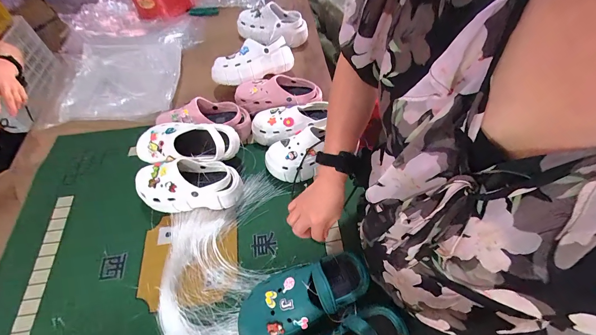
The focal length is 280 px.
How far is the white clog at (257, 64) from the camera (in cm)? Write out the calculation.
Endpoints: (211, 70), (290, 49)
Physical span ≈ 26.0 cm
Span in pixels = √((290 - 211)² + (70 - 49)²) = 82 px
Distance from the camera = focal length · physical span / span in pixels = 280 · 26.0 / 82 = 88.8 cm
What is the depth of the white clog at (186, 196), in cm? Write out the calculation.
Endpoints: (135, 188), (242, 180)
Physical span ≈ 26.0 cm
Span in pixels = √((242 - 135)² + (188 - 180)²) = 107 px
Distance from the camera = focal length · physical span / span in pixels = 280 · 26.0 / 107 = 68.0 cm
